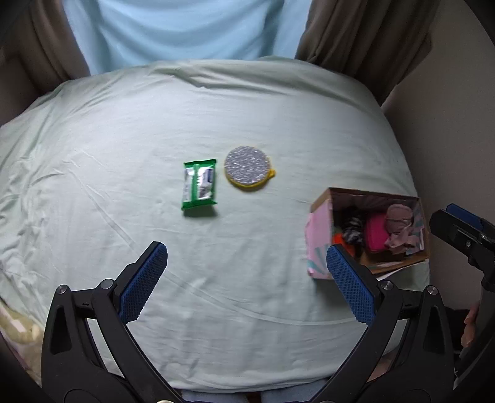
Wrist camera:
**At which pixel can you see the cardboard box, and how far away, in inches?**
<322, 229>, 13 in

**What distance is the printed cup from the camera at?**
Not in the image.

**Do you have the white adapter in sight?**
Nope.

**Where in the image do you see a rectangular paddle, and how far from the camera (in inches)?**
No rectangular paddle in view.

